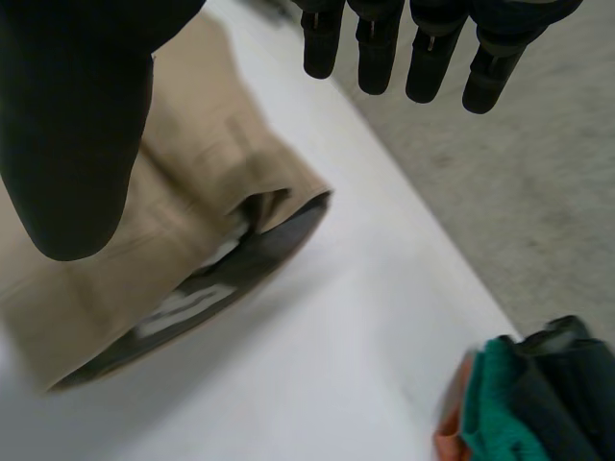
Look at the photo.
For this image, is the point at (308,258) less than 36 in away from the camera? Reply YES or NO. YES
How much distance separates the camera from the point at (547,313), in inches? approx. 24.8 in
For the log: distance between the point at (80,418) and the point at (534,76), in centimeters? approx. 68.5 cm
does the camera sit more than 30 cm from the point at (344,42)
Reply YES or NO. YES
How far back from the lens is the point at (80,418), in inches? approx. 7.3 in
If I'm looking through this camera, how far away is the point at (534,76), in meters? approx. 0.572 m
